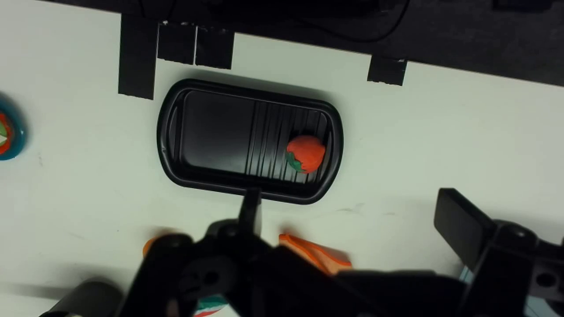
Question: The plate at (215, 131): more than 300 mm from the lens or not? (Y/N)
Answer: Y.

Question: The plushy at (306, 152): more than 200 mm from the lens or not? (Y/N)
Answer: Y.

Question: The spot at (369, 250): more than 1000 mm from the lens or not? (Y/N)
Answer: N.

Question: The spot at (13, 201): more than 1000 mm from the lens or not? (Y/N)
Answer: N.

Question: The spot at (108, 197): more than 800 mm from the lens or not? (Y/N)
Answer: N.

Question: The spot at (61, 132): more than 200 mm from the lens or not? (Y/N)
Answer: Y.

